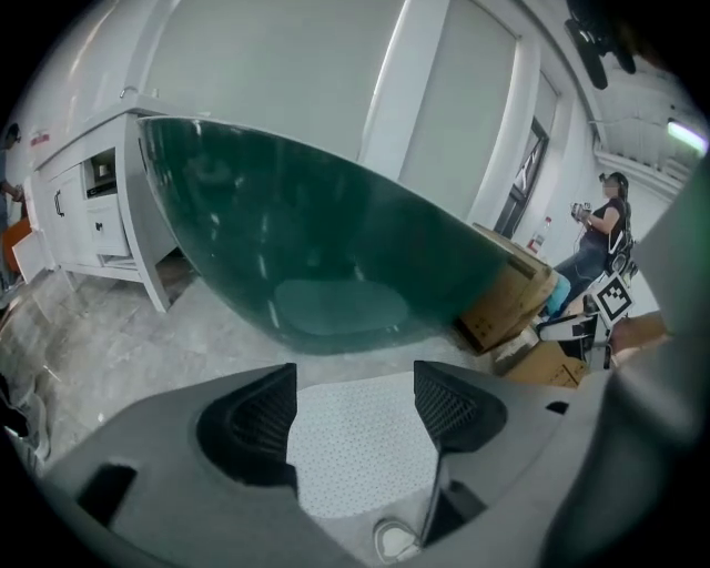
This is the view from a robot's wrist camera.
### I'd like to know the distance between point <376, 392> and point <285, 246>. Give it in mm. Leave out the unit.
524

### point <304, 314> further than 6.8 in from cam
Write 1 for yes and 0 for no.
1

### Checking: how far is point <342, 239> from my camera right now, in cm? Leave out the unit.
25.1

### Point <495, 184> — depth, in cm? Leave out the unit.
96.2

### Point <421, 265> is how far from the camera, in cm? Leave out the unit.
33.6

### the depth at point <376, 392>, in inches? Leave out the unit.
19.7

